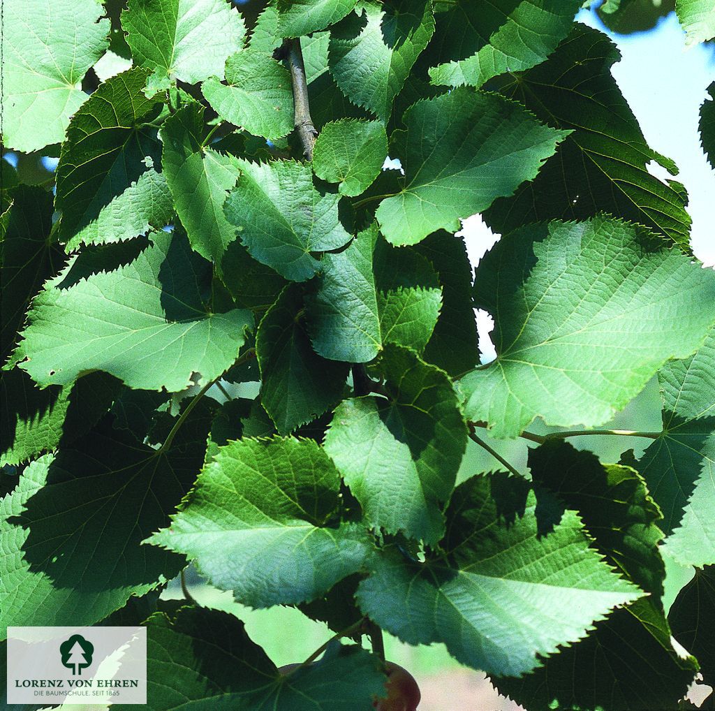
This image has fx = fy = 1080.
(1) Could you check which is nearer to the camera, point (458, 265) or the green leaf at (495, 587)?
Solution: green leaf at (495, 587)
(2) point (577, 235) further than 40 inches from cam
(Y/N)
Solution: N
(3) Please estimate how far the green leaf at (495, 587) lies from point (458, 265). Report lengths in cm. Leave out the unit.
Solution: 14.7
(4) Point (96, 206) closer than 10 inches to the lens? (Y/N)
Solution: N
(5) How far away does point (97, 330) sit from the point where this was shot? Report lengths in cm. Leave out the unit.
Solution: 45.6
